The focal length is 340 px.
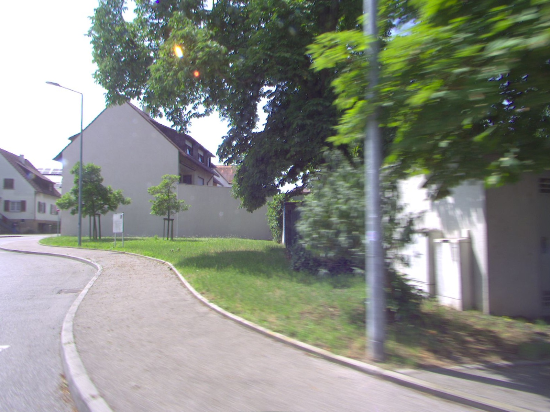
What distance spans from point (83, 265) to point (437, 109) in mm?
12021

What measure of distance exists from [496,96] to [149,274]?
815cm

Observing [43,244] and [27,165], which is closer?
[43,244]

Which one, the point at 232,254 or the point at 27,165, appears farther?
the point at 27,165

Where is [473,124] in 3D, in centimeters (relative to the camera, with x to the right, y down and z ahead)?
(170, -67, 292)

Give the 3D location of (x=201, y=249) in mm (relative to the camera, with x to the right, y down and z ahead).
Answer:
(-2894, 1633, 13164)

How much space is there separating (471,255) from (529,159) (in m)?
1.84

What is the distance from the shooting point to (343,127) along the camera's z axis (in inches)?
145

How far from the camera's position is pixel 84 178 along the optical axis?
2179 centimetres

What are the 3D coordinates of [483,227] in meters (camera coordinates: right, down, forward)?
(3.04, 0.30, 4.97)

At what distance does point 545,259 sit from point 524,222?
684 mm

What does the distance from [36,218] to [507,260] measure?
5072 centimetres

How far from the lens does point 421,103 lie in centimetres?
270

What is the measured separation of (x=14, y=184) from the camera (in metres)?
41.9

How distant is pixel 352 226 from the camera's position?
163 inches

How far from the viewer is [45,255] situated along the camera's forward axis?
14554 millimetres

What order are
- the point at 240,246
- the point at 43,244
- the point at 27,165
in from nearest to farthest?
1. the point at 240,246
2. the point at 43,244
3. the point at 27,165

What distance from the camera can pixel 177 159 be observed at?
90.7ft

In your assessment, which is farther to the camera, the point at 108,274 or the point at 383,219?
the point at 108,274

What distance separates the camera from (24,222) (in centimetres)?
4189

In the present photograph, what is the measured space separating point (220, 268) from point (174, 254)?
367 centimetres

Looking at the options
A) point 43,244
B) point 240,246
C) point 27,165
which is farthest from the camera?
point 27,165

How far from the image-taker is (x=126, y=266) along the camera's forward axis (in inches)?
410
